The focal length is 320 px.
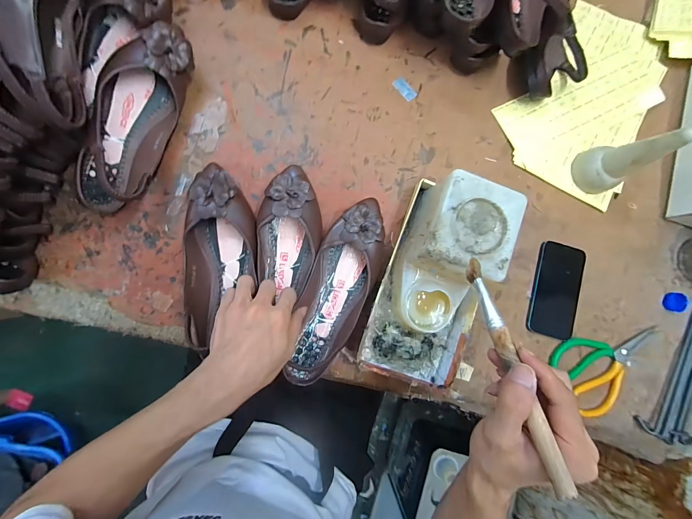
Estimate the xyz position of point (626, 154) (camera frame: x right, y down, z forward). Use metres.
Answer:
(0.396, -0.149, 0.456)

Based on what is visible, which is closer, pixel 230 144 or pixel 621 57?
pixel 230 144

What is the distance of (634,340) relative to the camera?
0.518 metres

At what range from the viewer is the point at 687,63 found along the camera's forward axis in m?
0.553

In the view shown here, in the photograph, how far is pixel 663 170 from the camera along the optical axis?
0.542m

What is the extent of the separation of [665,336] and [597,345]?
11.8 centimetres

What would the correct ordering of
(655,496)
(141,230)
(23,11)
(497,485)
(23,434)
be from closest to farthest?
1. (497,485)
2. (23,11)
3. (141,230)
4. (655,496)
5. (23,434)

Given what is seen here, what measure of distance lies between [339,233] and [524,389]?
0.280m

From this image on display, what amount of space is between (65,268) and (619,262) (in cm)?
83.5

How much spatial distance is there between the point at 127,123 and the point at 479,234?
49.7cm

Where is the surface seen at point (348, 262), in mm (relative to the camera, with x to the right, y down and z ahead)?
(3, 4, 467)

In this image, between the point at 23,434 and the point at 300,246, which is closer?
the point at 300,246

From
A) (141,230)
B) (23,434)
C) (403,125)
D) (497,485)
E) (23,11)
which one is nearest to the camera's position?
(497,485)

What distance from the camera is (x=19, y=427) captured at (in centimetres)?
93.0

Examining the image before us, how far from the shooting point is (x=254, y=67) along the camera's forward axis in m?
0.479

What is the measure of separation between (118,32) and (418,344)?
0.611 metres

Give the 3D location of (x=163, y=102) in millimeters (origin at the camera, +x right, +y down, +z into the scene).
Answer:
(-267, -230, 454)

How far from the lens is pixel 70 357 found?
1.076 metres

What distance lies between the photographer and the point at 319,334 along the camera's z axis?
1.483 feet

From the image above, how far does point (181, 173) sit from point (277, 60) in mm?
230

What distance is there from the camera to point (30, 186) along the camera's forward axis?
412 millimetres

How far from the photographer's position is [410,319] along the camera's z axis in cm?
43.6

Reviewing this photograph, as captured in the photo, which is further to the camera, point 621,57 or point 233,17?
point 621,57
